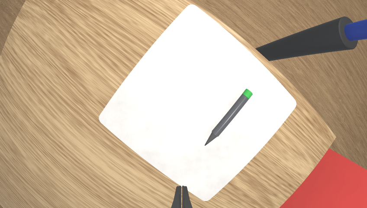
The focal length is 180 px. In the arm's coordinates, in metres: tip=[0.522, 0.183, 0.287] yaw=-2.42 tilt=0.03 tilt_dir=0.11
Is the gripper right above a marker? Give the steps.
Marker: pixel (229, 115)
Where the gripper would land: (184, 116)
Offset right in the image ≈ 0.090 m
Offset up in the image ≈ 0.005 m
Image right, in the arm's axes = (cos(yaw), sin(yaw)) = (cos(-2.42), sin(-2.42)) = (-0.751, -0.661)
Image up, in the arm's axes = (-sin(yaw), cos(yaw)) = (0.661, -0.751)
Move = offset right × image right + offset up × image up = 0.090 × (-0.751, -0.661) + 0.005 × (0.661, -0.751) = (-0.064, -0.063) m
Goal = tip + move = (0.522, 0.183) + (-0.064, -0.063) = (0.458, 0.120) m
Distance to move = √((-0.064)² + (-0.063)²) = 0.090 m
Lined up (within 0.02 m)? 0.090 ≥ 0.02, so no
